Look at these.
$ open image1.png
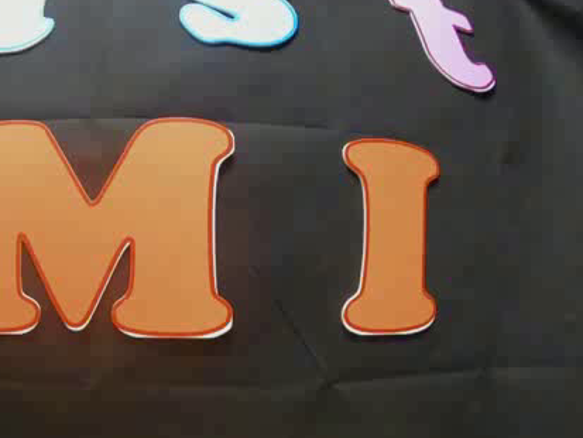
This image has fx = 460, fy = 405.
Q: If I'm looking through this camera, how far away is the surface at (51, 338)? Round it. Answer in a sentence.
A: That's 50 centimeters.
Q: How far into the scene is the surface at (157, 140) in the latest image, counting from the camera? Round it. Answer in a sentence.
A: The depth is 58 centimeters.
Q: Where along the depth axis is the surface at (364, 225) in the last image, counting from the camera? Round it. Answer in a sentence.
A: I'd say 67 centimeters.
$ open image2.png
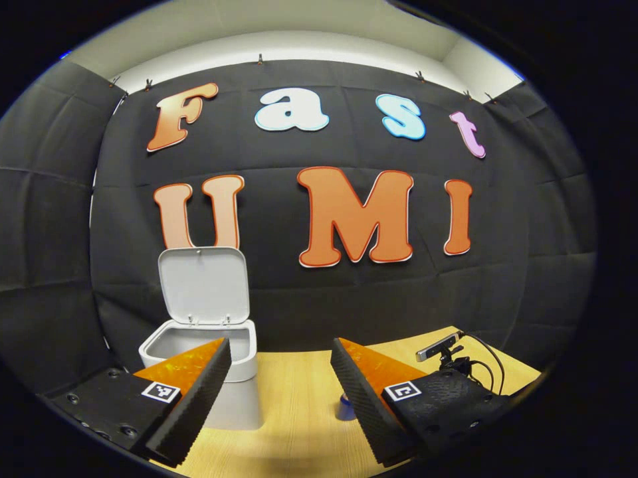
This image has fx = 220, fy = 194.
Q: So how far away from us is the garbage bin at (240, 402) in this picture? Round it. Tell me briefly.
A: Roughly 27 centimeters.
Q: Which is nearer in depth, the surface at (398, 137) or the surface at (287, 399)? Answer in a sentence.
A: The closer one is the surface at (287, 399).
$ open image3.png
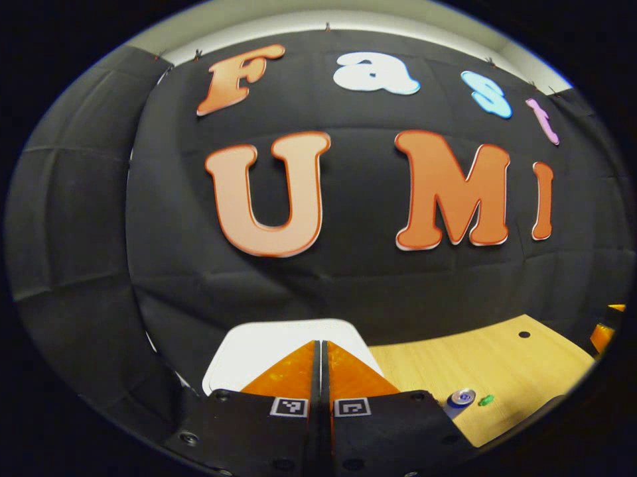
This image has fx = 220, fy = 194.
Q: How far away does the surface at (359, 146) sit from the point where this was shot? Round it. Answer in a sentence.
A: It's roughly 46 centimeters from the lens.
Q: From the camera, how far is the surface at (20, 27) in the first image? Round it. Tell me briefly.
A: Looks like 56 centimeters.
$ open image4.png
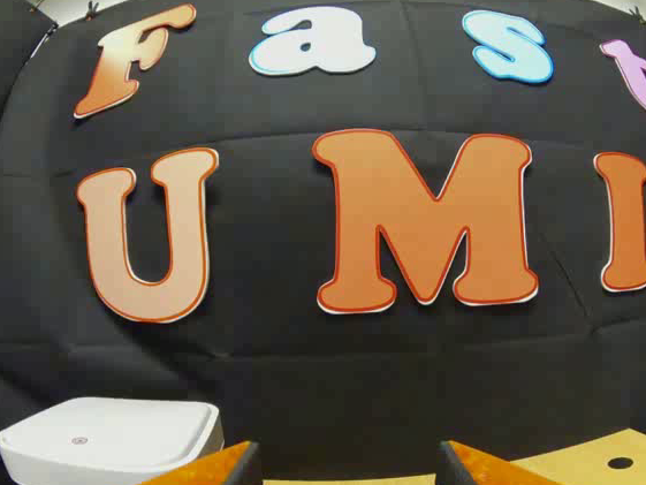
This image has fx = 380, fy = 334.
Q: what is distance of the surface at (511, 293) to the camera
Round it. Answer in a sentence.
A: It's about 56 centimeters away.
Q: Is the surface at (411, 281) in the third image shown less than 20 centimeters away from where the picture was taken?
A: No
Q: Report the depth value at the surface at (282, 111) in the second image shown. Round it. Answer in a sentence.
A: I'd estimate 61 centimeters.
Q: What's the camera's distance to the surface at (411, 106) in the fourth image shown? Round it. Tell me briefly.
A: 60 centimeters or so.
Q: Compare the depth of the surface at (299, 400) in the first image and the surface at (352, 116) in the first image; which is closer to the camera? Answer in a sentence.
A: The surface at (299, 400) in the first image is closest.
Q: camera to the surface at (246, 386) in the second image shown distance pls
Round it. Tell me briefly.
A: Approximately 28 centimeters.
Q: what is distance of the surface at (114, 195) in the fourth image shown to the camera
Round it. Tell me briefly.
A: Looks like 63 centimeters.
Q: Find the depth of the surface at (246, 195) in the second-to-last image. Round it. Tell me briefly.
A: Roughly 52 centimeters.
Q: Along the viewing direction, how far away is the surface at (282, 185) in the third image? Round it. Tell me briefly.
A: Approximately 51 centimeters.
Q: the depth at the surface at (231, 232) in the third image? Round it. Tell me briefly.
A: 54 centimeters, roughly.
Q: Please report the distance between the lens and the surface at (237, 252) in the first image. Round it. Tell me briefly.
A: 60 centimeters from the camera.
